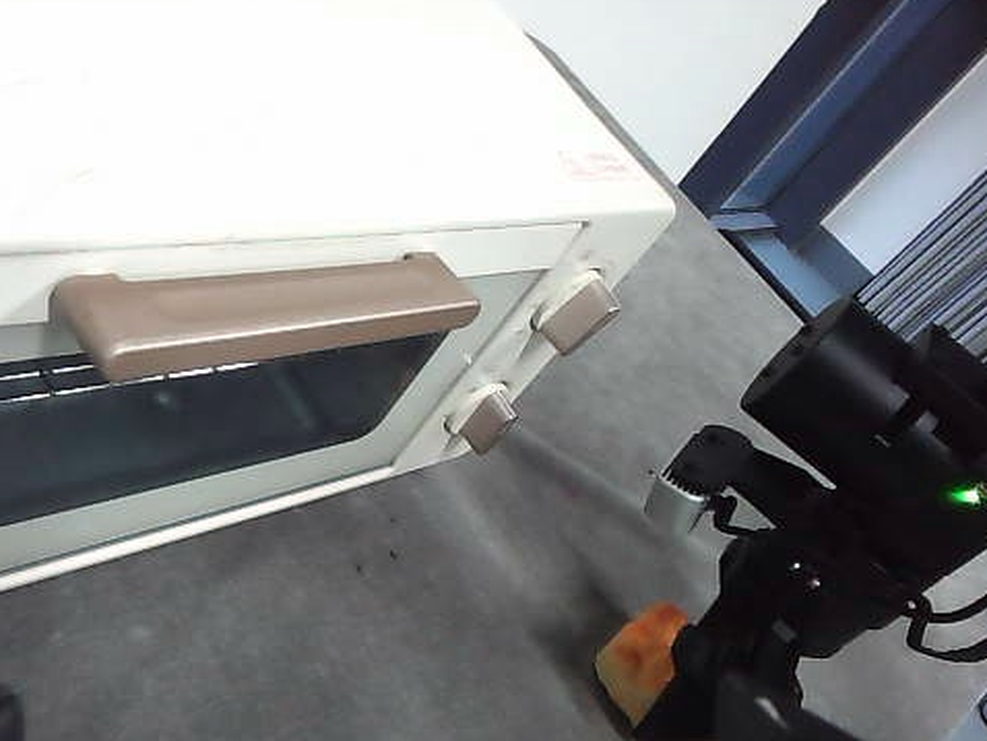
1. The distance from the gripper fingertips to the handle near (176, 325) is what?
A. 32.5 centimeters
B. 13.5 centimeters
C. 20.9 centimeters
B
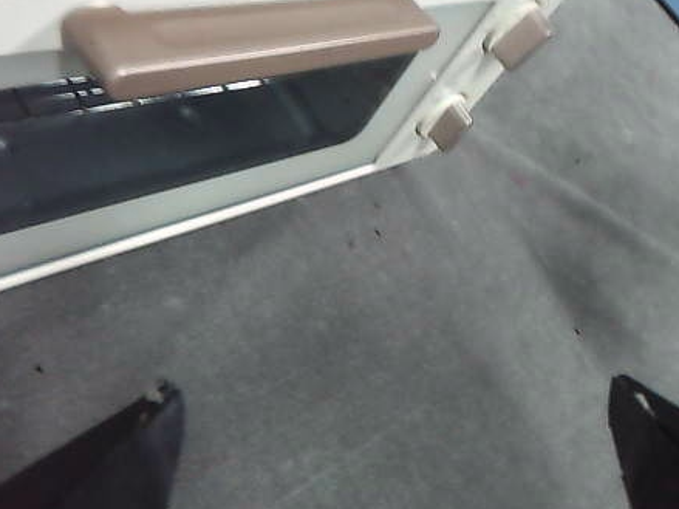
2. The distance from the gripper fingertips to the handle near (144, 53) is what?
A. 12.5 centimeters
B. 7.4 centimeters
A
